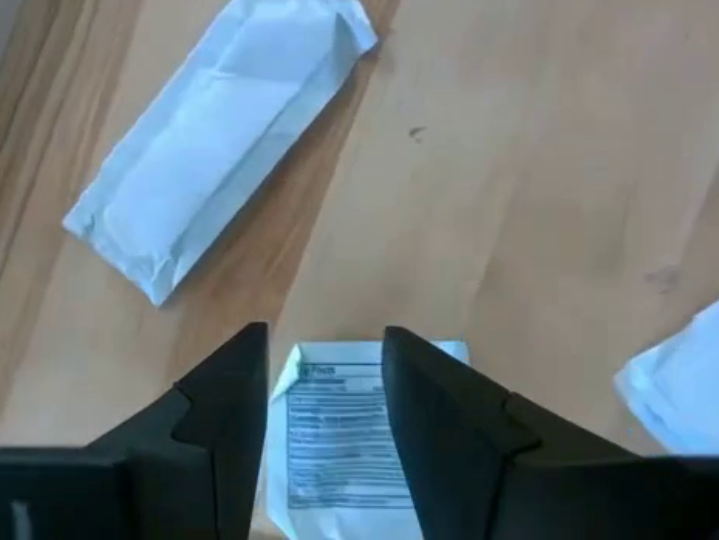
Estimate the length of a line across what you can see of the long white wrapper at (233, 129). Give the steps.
Actual size ≈ 3.3 cm
Endpoints: (171, 78), (276, 164)
Size in the image = √((276 − 171)² + (164 − 78)²) = 136 px
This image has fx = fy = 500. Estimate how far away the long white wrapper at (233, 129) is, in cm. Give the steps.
Depth = focal length × actual size / size in the image = 500 × 3.3 / 136 = 12.1 cm
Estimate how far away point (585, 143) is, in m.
0.12
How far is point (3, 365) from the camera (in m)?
0.13
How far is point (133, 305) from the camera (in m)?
0.12
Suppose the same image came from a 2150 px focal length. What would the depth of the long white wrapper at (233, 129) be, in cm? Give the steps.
Depth = focal length × actual size / size in the image = 2150 × 3.3 / 136 = 52.2 cm
